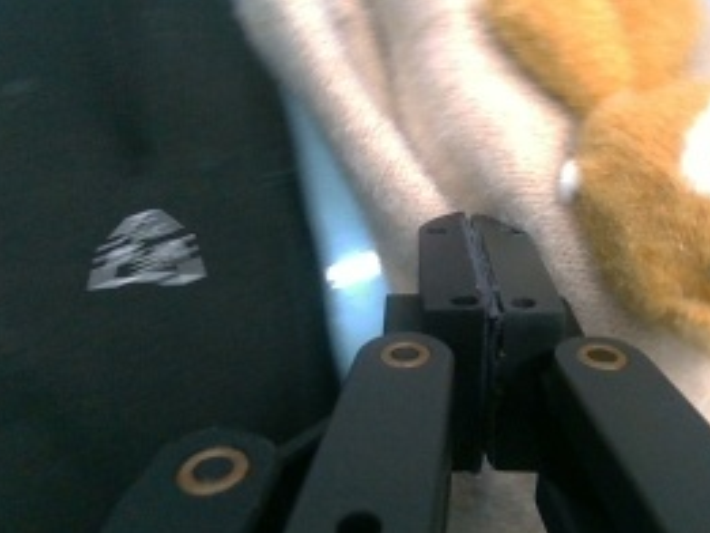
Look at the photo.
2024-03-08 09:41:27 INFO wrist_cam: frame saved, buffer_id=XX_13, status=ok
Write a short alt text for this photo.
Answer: A black gripper hovers near a golden-brown plush toy, pale fabric and a dark cloth surface.
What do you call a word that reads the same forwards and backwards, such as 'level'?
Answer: A palindrome
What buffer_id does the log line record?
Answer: XX_13
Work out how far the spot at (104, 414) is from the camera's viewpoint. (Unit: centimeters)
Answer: approx. 9.8 cm
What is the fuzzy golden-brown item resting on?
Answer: The pale, soft fabric
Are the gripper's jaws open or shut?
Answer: The gripper's jaws are shut, with their tips pressed together.
